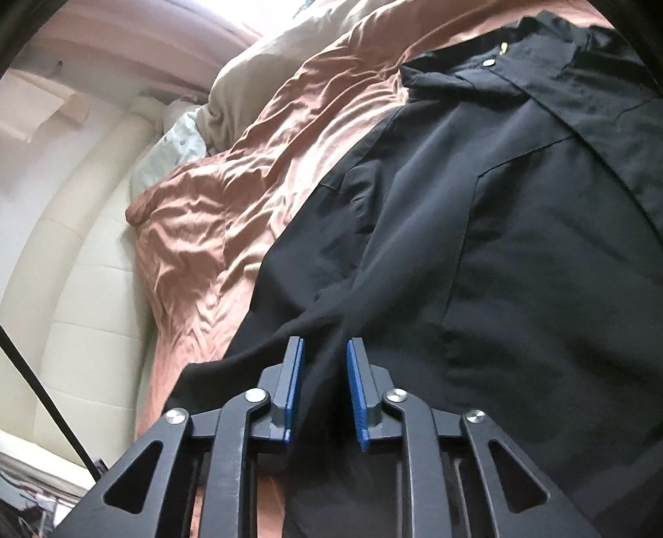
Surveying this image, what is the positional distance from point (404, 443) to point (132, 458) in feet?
0.246

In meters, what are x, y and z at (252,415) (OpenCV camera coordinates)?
(-0.024, 0.045, 0.071)

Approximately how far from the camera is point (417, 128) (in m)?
0.218

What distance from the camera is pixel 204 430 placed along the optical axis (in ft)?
0.210

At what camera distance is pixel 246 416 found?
0.226 feet

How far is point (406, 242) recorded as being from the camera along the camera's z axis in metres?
0.163

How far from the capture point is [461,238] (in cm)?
15.0

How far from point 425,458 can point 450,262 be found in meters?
0.121

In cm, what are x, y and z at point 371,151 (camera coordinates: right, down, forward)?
(3.8, -11.2, 23.8)

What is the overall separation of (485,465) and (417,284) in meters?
0.117

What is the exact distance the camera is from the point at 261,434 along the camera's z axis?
0.216 feet

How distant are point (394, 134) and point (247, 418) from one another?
250 millimetres

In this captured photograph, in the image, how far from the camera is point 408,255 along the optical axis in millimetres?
161

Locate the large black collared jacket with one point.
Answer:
(501, 254)

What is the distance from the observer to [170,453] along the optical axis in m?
0.049
